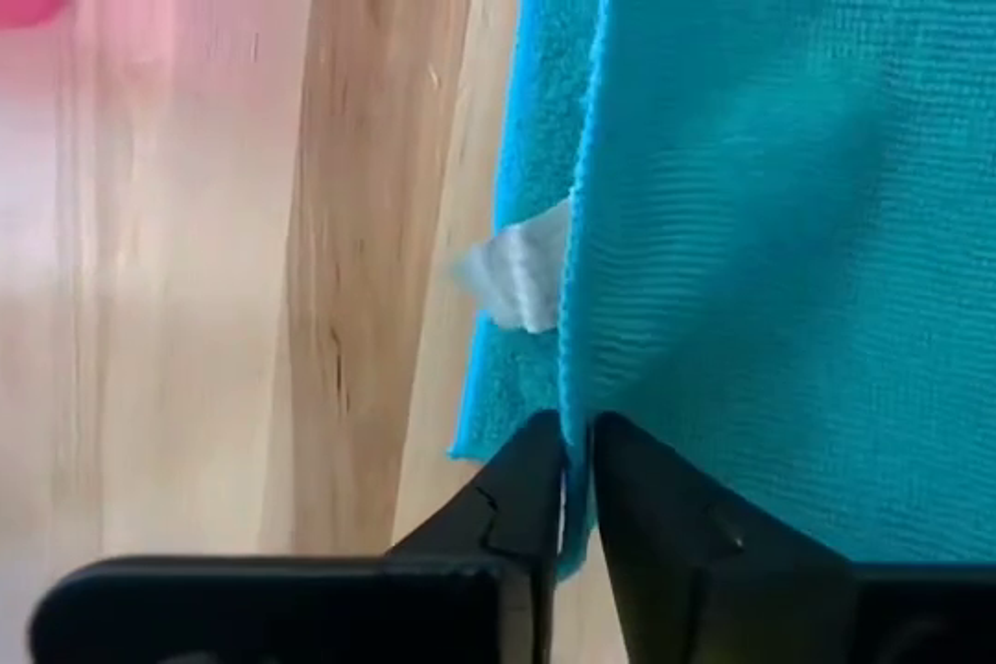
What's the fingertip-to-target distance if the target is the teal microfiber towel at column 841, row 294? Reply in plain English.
Straight-line range from the fingertips to the teal microfiber towel at column 841, row 294: 55 mm.
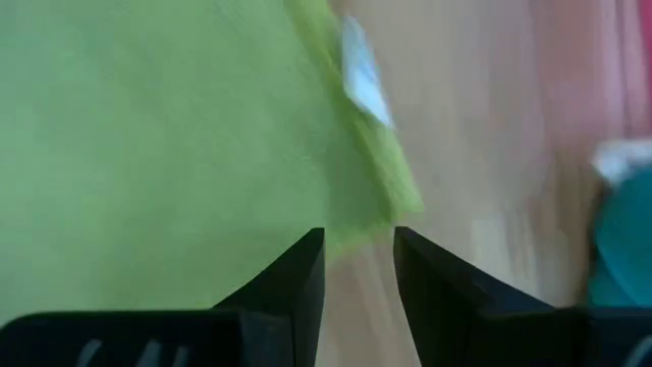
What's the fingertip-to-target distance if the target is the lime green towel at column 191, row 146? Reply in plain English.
Straight-line range from the fingertips to the lime green towel at column 191, row 146: 65 mm.
